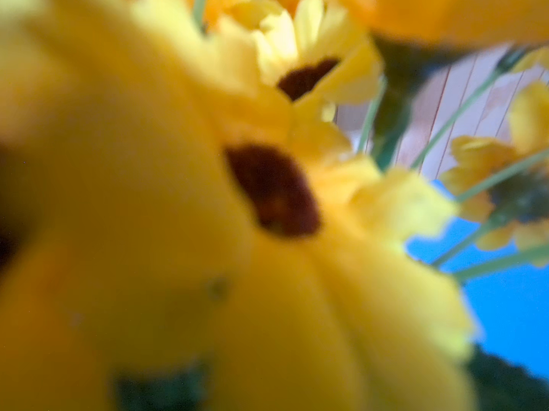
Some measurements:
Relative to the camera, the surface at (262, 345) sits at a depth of 4.8 centimeters.
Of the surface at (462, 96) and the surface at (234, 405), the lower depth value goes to the surface at (234, 405).
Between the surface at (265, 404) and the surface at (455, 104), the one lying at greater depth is the surface at (455, 104).
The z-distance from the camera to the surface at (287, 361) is 4.7 centimeters.
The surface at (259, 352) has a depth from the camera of 4.7 centimeters.
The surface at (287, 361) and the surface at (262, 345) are 0.5 centimeters apart.
